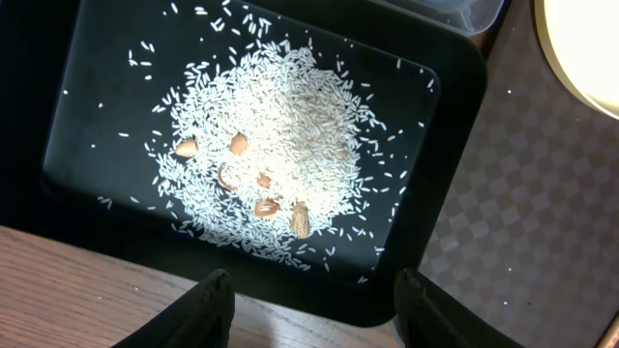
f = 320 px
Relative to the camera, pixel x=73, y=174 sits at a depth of 217 millimetres.
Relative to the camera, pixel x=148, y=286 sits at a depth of 231 millimetres.
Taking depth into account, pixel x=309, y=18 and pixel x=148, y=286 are 222 millimetres apart.
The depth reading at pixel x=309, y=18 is 206 millimetres.
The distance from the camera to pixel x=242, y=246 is 228 millimetres.
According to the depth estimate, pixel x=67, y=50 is 206 millimetres from the camera.
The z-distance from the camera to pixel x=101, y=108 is 212 millimetres.
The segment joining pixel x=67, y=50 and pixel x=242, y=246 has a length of 176 millimetres.
